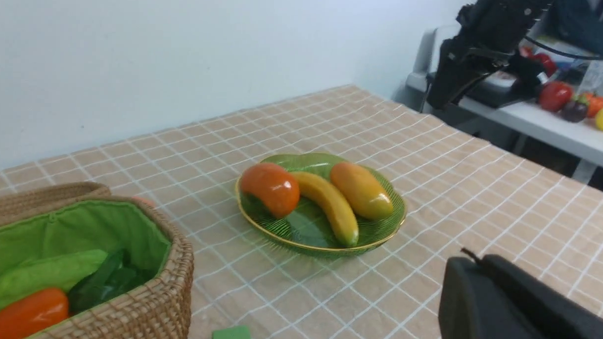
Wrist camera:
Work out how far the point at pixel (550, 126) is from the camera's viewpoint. around 1214 mm
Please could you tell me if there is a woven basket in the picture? Yes, there is a woven basket in the picture.
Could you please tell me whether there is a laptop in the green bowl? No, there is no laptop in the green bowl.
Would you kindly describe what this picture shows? A round green dish holding a yellow banana-shaped item and orange fruit-like items sits on a pale wood-look table, with a woven basket lined in green at the left, dark gripper parts at the lower right, and another black device and a second surface with colourful items in the background.
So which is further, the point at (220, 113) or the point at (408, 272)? the point at (220, 113)
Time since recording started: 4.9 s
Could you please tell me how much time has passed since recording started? 4.9 seconds have passed since recording started.
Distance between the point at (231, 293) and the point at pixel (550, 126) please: around 1048 mm
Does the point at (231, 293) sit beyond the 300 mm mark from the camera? yes
